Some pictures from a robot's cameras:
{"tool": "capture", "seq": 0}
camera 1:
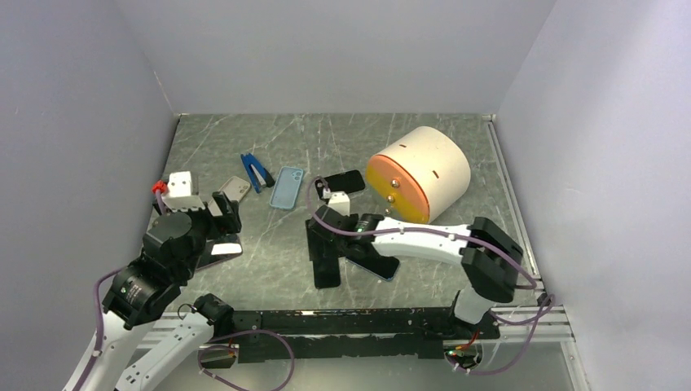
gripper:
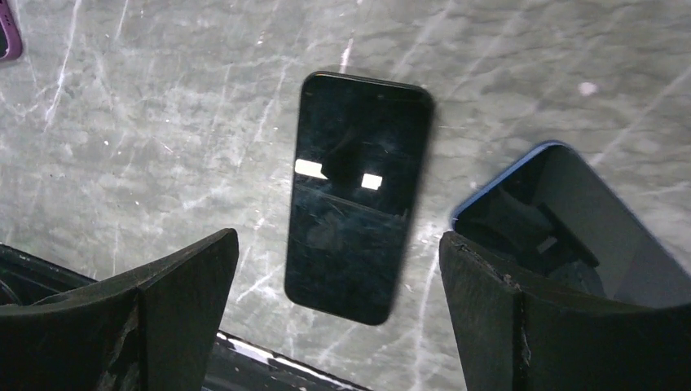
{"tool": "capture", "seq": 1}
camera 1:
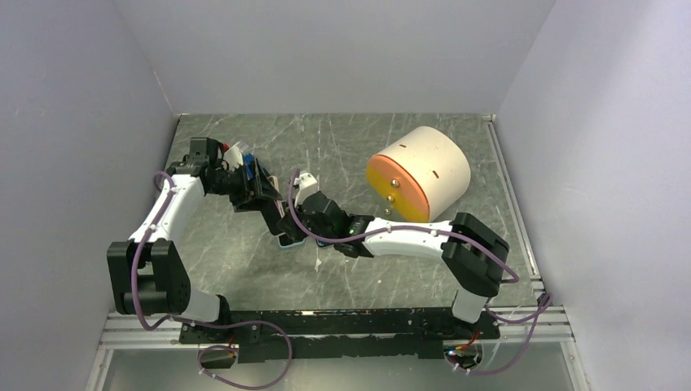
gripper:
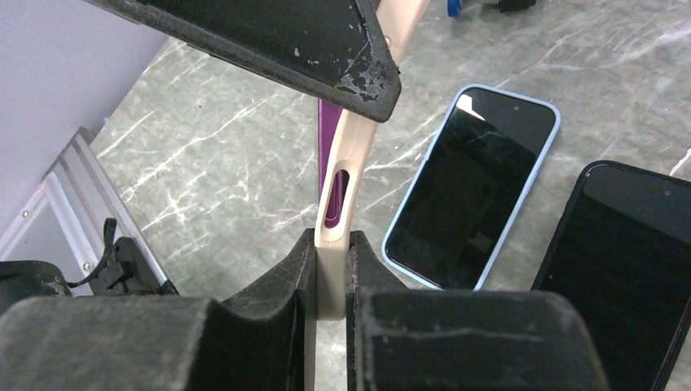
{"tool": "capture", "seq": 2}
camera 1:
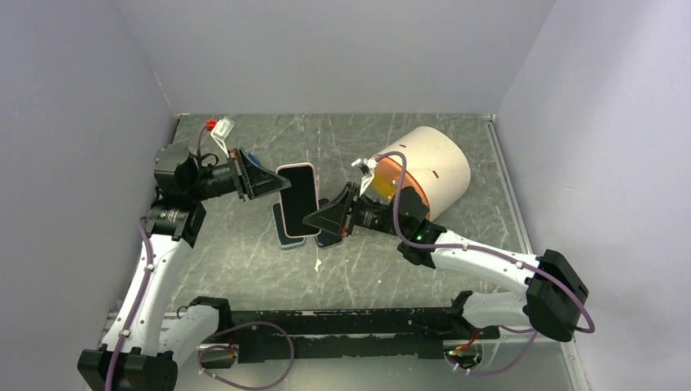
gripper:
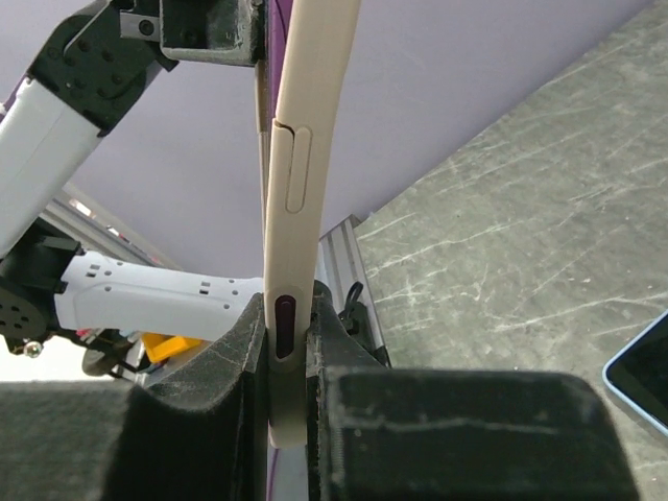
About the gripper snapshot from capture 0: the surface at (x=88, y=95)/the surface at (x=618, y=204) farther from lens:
surface at (x=88, y=95)
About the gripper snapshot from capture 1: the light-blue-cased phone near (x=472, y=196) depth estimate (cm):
24.9
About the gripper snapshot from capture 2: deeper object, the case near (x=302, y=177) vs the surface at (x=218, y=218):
surface at (x=218, y=218)
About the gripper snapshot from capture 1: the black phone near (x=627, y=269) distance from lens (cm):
20.7
